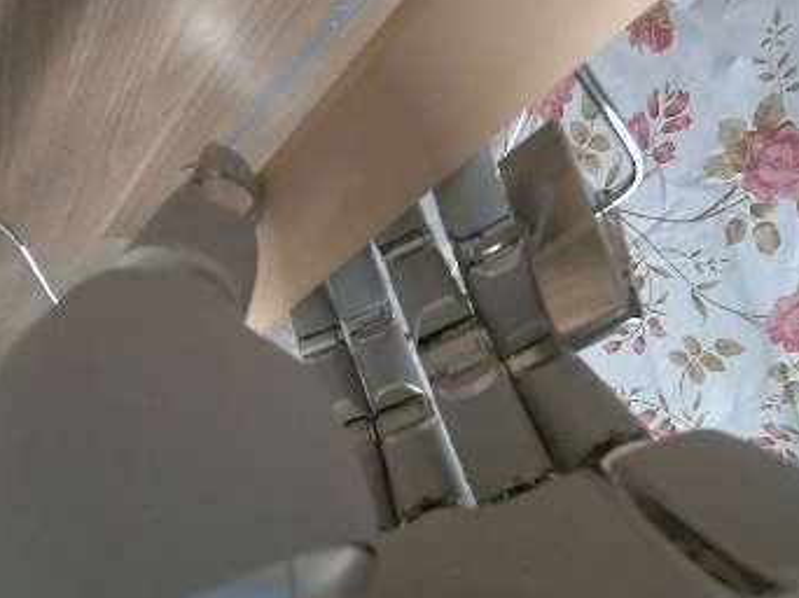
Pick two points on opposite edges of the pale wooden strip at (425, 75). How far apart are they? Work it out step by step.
Real size ≈ 2.9 cm
Endpoints: (384, 26), (485, 145)
Size in the image = √((485 - 384)² + (145 - 26)²) = 156 px
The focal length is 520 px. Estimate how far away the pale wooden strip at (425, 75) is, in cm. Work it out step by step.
Depth = focal length × real size / size in the image = 520 × 2.9 / 156 = 9.7 cm
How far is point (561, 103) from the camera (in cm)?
51.9
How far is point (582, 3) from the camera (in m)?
0.091
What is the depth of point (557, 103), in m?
0.522
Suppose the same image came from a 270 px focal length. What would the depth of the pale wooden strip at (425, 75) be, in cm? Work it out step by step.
Depth = focal length × real size / size in the image = 270 × 2.9 / 156 = 5.0 cm
